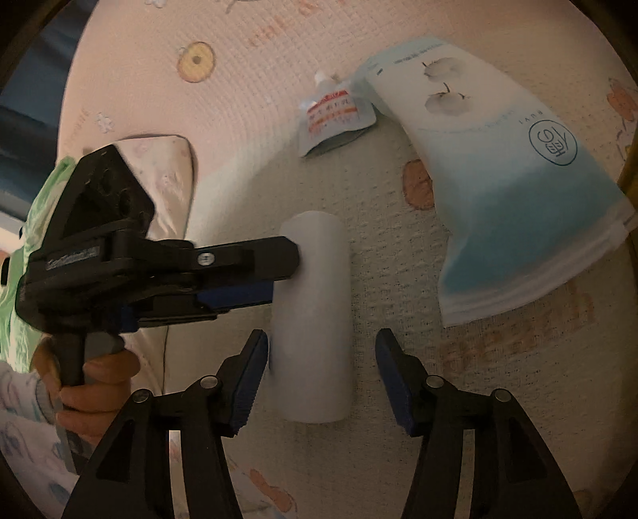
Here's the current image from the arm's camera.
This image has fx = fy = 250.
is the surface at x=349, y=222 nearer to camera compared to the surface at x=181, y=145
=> yes
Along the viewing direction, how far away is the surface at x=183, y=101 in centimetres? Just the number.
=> 27.1
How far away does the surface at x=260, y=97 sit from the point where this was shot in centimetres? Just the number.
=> 25.1
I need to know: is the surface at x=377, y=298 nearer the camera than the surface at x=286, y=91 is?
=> yes
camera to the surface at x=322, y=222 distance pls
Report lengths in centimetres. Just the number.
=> 13.2
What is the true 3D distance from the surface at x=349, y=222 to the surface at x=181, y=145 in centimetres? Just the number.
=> 35.8
